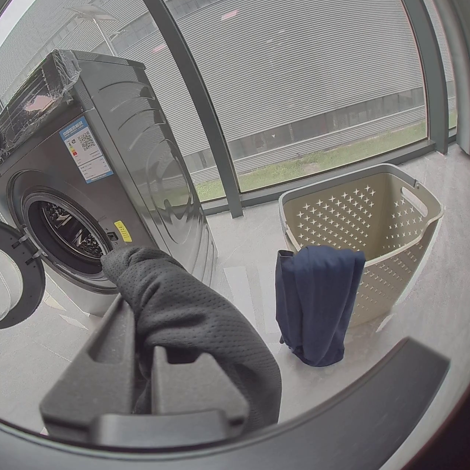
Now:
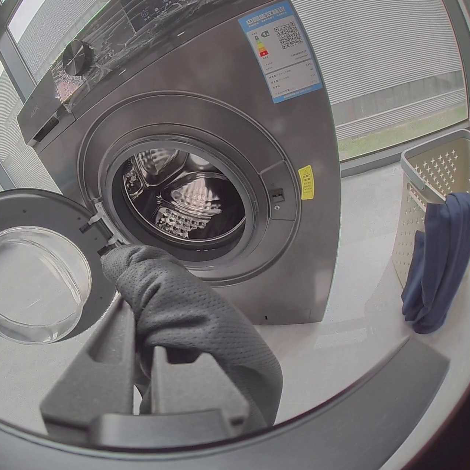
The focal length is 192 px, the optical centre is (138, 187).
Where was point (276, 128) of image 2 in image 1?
[94, 197]
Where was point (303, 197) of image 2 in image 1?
[125, 239]
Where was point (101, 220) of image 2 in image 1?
[28, 239]
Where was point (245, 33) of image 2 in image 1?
[64, 141]
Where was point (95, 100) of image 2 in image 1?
[7, 167]
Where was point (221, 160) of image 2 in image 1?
[76, 212]
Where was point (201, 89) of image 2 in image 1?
[52, 171]
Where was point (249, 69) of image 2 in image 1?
[70, 163]
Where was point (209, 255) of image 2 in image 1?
[98, 270]
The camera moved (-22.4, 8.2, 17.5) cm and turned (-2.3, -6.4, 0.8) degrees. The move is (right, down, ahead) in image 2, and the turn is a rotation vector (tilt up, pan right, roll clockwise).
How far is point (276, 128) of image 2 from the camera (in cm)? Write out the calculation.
Match in image 1: (94, 197)
Lens distortion: too large to triangulate
Estimated depth: about 21.0 cm
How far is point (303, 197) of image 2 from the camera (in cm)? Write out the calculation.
Match in image 1: (125, 239)
Lens distortion: too large to triangulate
Estimated depth: about 23.0 cm
